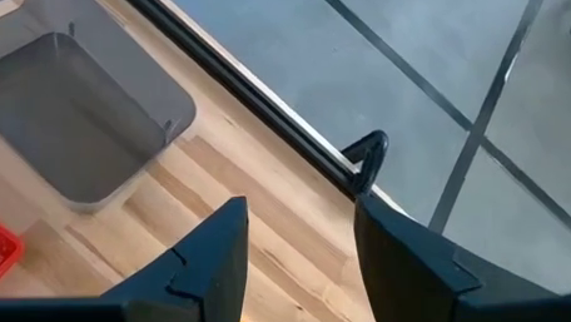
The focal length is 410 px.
What's the 3D distance the spot at <407, 119> to the spot at <51, 129>?
Answer:
Roughly 1.7 m in a straight line.
how far away is the spot at <321, 184> from the camera in this shot
Answer:
Around 0.5 m.
So which is further, the spot at <412, 149> or the spot at <77, 117>?
Answer:
The spot at <412, 149> sits farther back.
how about the spot at <407, 119>, is it farther than 0.9 m from the camera
Answer:
yes
depth of the spot at <564, 246>
Answer:
Maybe 2.1 m.
